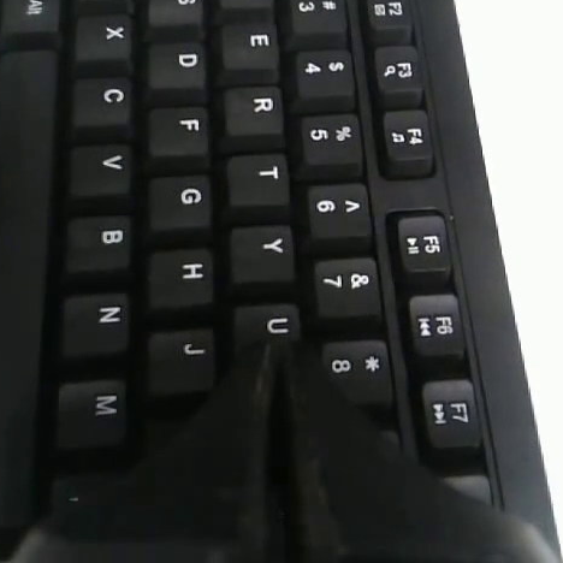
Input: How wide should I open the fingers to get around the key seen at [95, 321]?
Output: 14 millimeters
